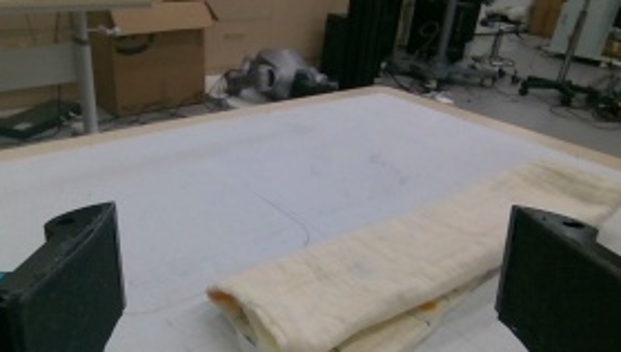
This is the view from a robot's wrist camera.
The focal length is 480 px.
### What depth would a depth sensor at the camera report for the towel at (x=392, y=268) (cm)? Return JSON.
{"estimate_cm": 26.2}

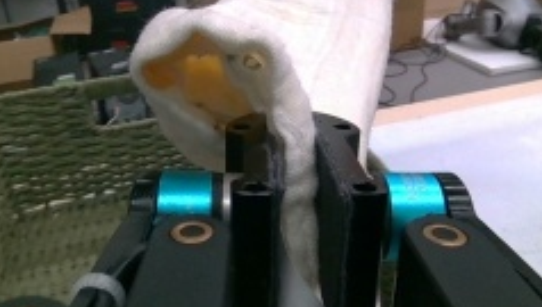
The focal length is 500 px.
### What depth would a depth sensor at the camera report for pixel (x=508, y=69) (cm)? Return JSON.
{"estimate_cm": 241.7}

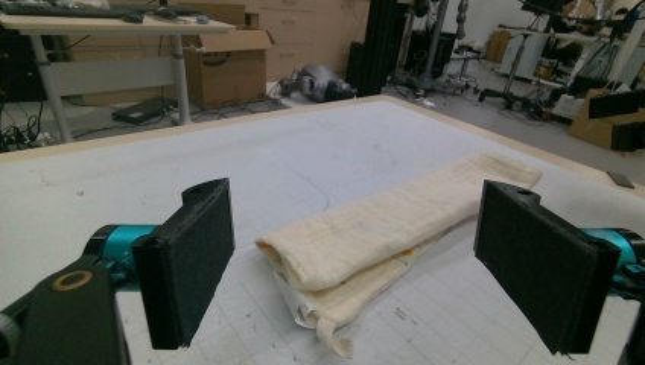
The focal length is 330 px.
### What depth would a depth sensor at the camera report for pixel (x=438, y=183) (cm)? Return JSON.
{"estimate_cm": 33.3}

